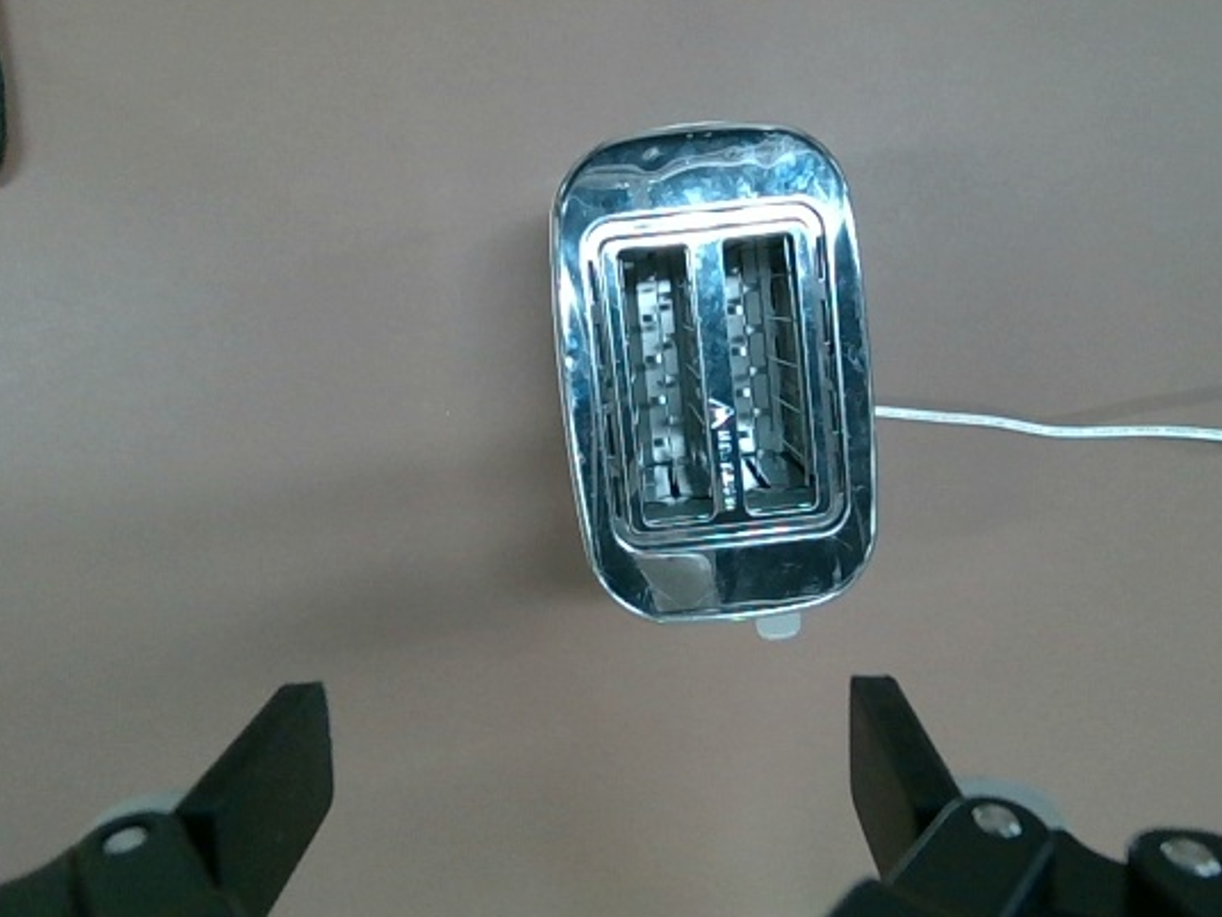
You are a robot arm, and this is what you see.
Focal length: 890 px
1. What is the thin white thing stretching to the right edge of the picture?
It is a white power cord.
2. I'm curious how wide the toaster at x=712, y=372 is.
154 mm
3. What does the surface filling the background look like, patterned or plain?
plain, greyish brown
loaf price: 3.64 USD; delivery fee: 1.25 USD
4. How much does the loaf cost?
3.64 USD
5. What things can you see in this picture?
toaster, white cord, black gripper fingers
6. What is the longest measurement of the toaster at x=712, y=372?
245 mm
